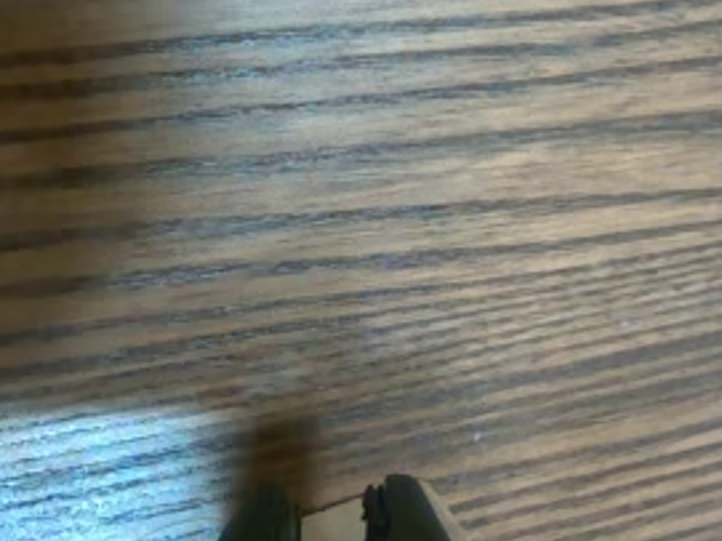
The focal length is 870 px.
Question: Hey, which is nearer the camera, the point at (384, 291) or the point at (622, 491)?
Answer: the point at (384, 291)

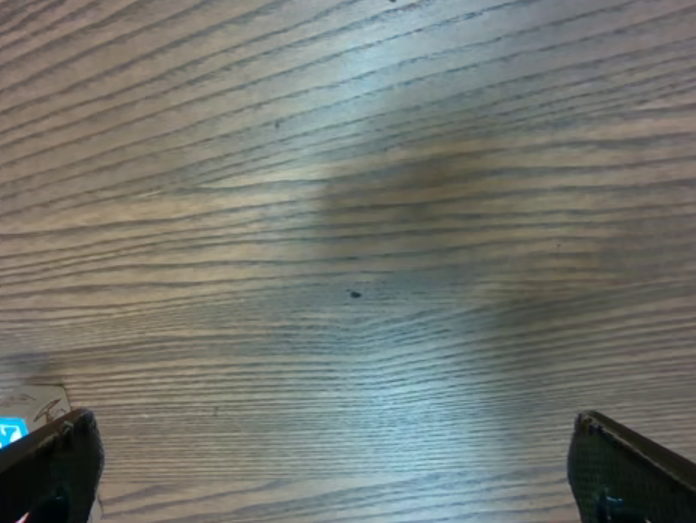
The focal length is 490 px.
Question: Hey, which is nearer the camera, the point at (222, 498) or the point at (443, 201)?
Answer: the point at (443, 201)

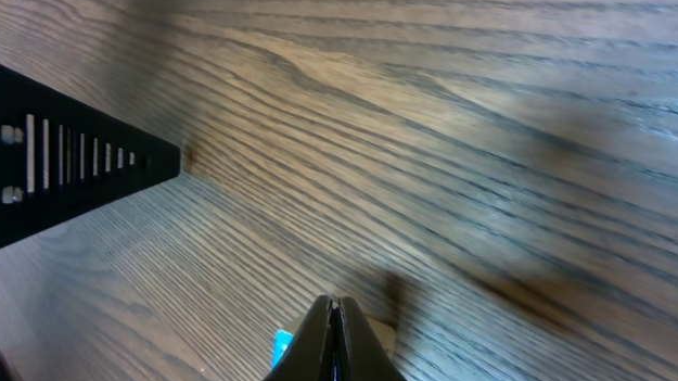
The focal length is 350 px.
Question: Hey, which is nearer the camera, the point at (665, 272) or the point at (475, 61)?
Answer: the point at (665, 272)

